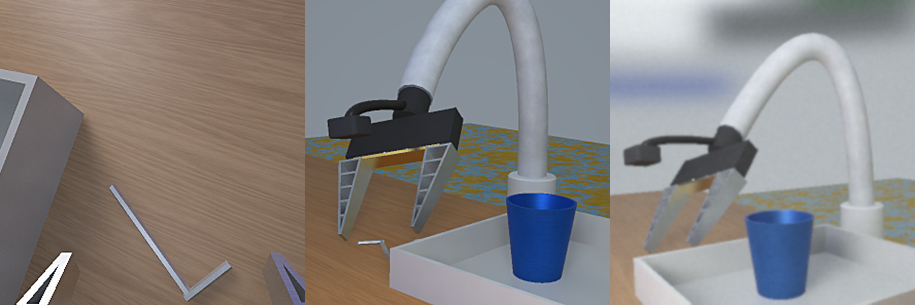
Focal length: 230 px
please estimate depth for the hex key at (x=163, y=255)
I'd estimate 12.3 cm.
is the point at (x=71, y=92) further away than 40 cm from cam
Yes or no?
No.
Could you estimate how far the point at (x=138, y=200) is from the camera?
I'd say 14.5 cm.
